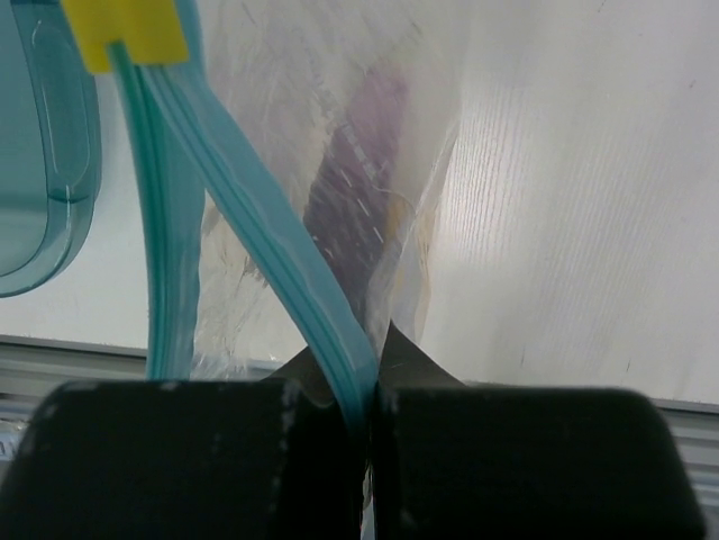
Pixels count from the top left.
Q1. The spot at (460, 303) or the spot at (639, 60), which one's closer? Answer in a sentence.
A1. Between the spot at (460, 303) and the spot at (639, 60), the nearer to the camera turns out to be the spot at (639, 60).

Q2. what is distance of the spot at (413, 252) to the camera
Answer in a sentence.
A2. From the viewpoint of this photo, the spot at (413, 252) is 35.0 cm away.

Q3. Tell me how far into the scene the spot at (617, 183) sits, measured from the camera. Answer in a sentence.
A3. From the viewpoint of this photo, the spot at (617, 183) is 32.7 cm away.

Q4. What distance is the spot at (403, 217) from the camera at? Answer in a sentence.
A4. The distance from the camera to the spot at (403, 217) is 33.8 cm.

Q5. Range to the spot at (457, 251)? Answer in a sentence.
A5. The spot at (457, 251) appears at a camera distance of 35.2 cm.

